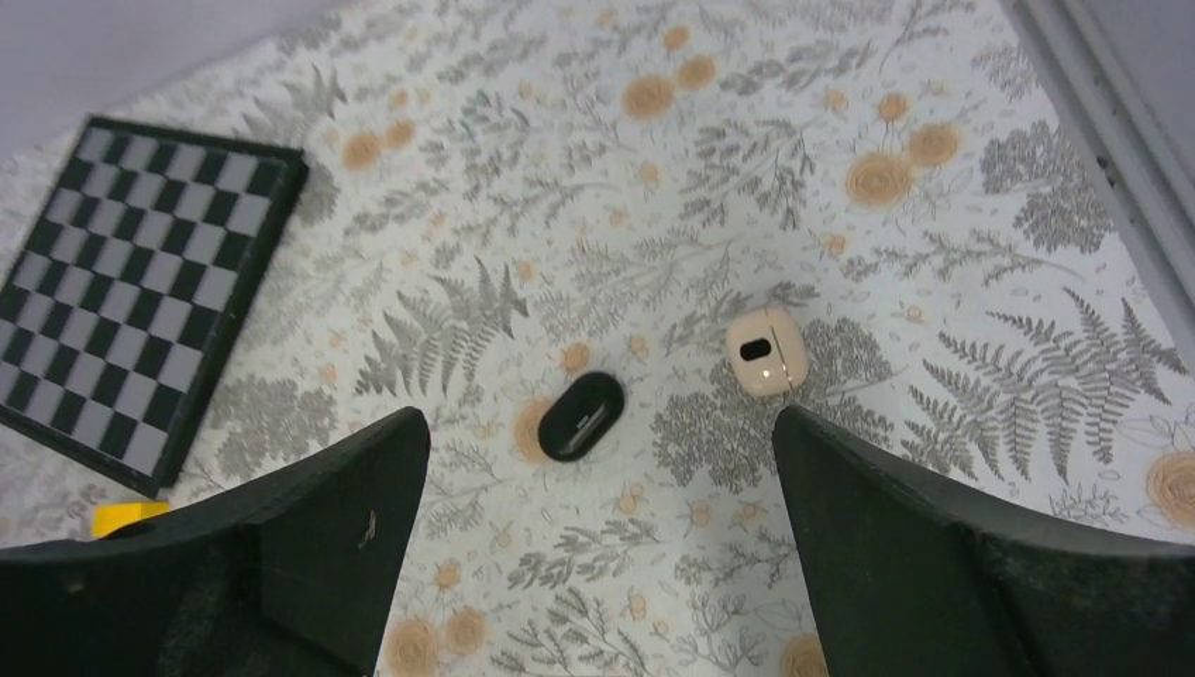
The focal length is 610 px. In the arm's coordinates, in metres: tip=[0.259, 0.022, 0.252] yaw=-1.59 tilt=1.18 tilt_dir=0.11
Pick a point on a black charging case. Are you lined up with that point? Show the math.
Black charging case: at (582, 415)
Spot straight below the gripper: (724, 482)
Offset right in the image ≈ -0.085 m
Offset up in the image ≈ 0.043 m
Image right, in the arm's axes = (cos(yaw), sin(yaw)) = (cos(-1.59), sin(-1.59)) = (-0.019, -1.000)
Image up, in the arm's axes = (-sin(yaw), cos(yaw)) = (1.000, -0.019)
Move = offset right * image right + offset up * image up = -0.085 * (-0.019, -1.000) + 0.043 * (1.000, -0.019) = (0.045, 0.084) m
Target = tip + move = (0.259, 0.022) + (0.045, 0.084) = (0.304, 0.106) m
Length of the move = sqrt(0.045^2 + 0.084^2) = 0.095 m
Lined up (within 0.02 m)? 0.095 >= 0.02, so no
